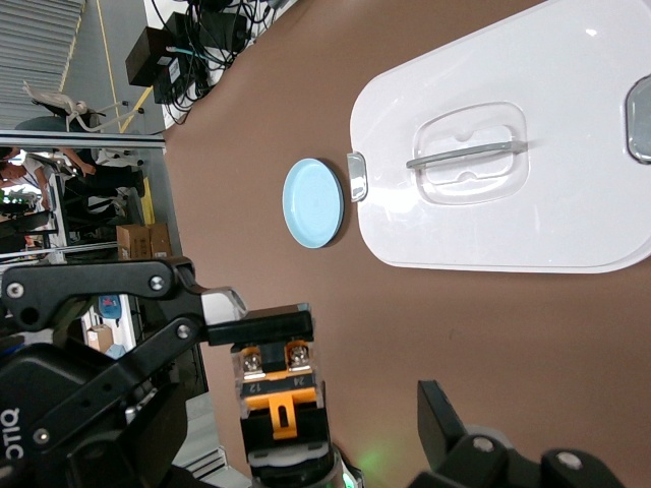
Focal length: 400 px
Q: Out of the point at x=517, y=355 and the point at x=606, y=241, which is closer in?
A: the point at x=606, y=241
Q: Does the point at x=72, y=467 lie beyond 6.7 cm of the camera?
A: yes
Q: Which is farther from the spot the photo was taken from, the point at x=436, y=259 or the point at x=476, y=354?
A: the point at x=476, y=354
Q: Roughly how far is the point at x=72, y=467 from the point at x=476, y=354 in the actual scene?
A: 58.0 cm
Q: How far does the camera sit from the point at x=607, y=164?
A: 31.6 cm
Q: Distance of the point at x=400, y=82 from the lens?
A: 45.3 cm
